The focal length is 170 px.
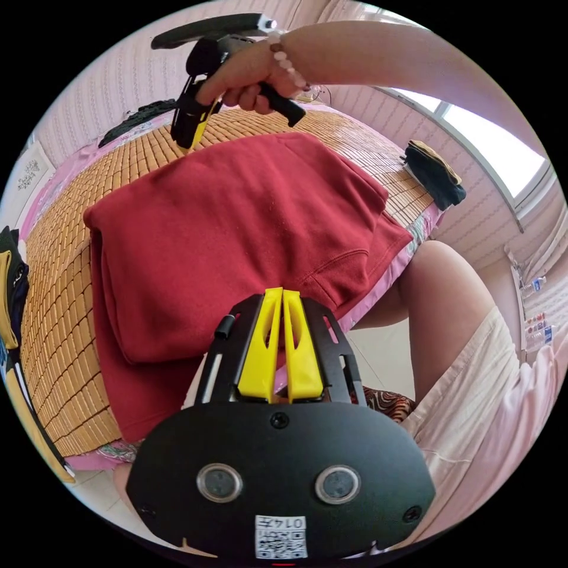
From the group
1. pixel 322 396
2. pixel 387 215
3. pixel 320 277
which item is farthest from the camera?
pixel 387 215

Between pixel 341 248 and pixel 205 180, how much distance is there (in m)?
0.20

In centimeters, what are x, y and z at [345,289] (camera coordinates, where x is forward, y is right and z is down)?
(19.3, 7.3, 0.0)

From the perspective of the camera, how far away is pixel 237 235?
17.8 cm

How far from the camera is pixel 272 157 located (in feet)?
0.75

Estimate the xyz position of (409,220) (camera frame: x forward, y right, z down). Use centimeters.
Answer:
(33.1, 31.5, -17.4)

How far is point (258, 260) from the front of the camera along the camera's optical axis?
0.591 ft

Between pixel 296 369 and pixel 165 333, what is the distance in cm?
12.9

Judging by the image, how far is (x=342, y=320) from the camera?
0.23 meters

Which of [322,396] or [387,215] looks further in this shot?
[387,215]

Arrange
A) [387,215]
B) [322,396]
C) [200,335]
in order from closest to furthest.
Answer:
[322,396], [200,335], [387,215]

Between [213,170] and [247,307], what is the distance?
205 mm

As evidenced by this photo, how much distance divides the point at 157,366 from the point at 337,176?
0.38 metres

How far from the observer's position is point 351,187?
242 mm

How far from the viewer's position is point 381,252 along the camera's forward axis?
24.6 centimetres

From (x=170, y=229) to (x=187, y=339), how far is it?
11.8 centimetres

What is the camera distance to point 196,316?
0.14m

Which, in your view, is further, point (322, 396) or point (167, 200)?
point (167, 200)

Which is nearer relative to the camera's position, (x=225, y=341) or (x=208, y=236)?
(x=225, y=341)

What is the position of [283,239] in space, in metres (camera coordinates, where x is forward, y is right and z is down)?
(0.193, -0.002, -0.060)

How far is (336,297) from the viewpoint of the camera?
190 millimetres

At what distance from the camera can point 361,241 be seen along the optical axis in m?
0.22

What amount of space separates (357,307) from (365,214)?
0.15 meters
